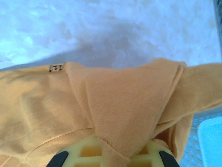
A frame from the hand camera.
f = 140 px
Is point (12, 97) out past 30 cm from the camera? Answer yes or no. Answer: no
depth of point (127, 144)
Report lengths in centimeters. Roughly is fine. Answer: 7 cm, roughly.
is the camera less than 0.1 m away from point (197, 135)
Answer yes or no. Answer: no
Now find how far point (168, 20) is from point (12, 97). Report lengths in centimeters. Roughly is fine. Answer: Estimated: 36 cm.
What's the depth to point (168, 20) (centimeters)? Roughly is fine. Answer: Approximately 32 cm.
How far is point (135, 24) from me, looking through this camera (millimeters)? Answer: 304 mm from the camera.
